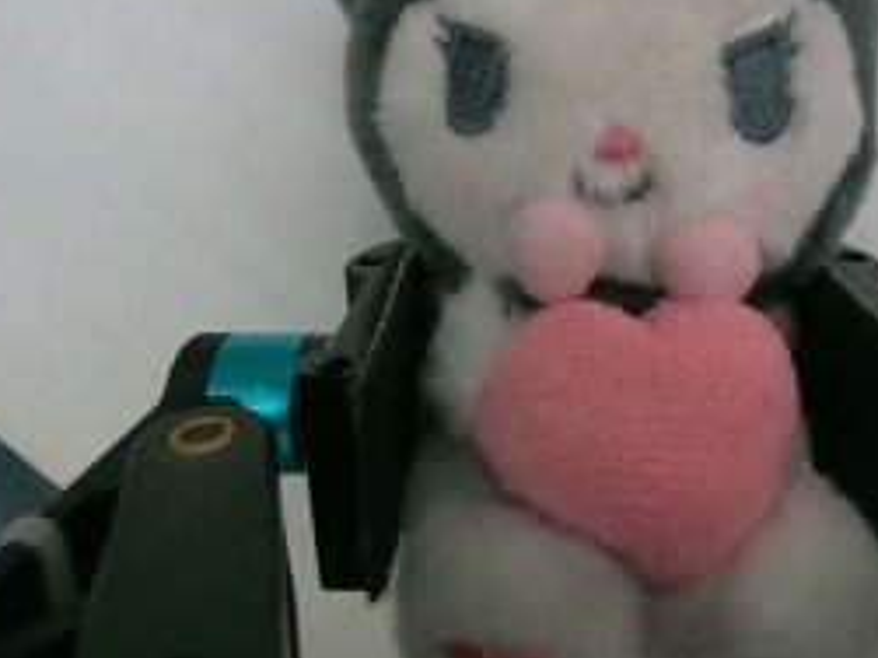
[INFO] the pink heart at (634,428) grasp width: 1.1 inches
